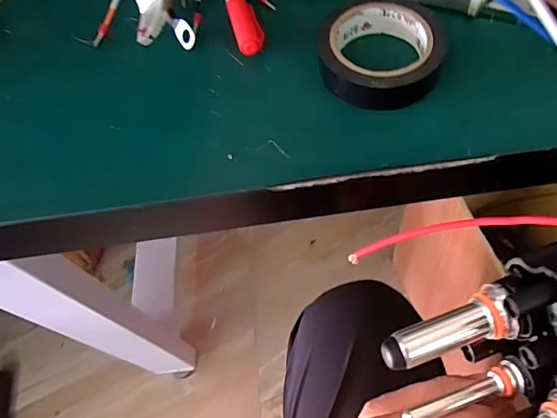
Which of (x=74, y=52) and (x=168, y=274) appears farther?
(x=168, y=274)

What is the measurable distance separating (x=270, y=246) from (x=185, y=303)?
0.22m

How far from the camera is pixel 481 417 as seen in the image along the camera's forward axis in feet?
0.52

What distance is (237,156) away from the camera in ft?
0.76

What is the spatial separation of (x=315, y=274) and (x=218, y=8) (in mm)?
860

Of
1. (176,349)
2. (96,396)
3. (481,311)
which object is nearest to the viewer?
(481,311)

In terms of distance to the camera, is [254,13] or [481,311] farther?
[254,13]

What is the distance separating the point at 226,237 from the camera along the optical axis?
44.27 inches

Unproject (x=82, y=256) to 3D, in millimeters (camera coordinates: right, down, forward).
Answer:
(-404, 96, 1014)

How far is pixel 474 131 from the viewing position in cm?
22.1

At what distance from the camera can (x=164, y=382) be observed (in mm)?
997

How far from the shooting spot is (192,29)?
0.26m

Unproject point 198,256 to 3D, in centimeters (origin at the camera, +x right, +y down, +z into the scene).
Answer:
(-18.0, 10.7, 110.0)

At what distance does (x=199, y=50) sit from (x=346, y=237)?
86.4 cm

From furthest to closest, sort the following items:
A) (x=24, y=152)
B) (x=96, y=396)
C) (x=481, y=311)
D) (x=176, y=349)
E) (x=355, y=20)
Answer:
(x=96, y=396) > (x=176, y=349) > (x=24, y=152) > (x=355, y=20) > (x=481, y=311)

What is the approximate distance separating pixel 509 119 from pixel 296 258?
89.3 centimetres

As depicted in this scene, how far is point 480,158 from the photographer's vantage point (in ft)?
0.71

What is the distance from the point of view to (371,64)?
0.25 meters

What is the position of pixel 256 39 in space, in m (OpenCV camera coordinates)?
(-0.012, -0.093, 0.253)

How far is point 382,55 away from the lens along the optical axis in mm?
250

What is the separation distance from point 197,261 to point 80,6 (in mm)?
842

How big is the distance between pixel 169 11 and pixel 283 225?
0.88 meters

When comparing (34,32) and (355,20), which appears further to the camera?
(34,32)
